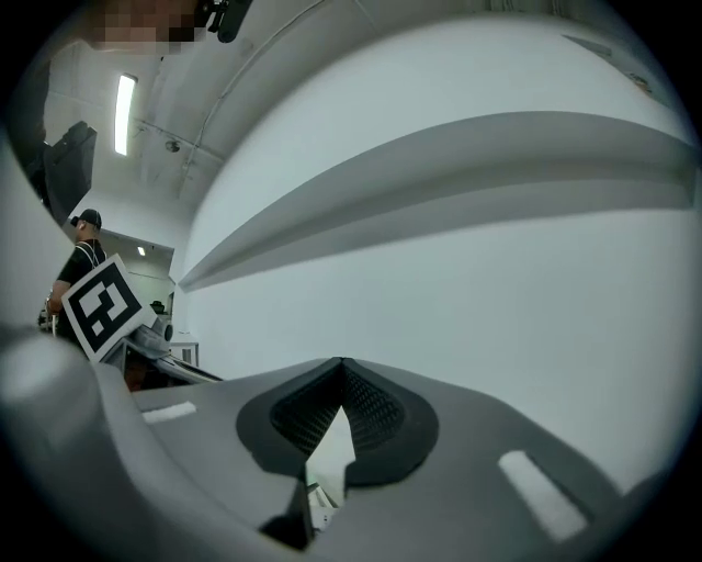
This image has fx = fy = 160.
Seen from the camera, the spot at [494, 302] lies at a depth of 0.274m.
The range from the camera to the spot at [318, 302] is 0.519m.
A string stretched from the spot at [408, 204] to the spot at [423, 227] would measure 0.084m.
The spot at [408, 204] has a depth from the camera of 0.414m.
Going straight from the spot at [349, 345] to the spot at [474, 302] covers 0.323m.
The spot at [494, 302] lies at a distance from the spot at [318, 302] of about 0.465m.
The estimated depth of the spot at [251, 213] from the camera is 0.569m.
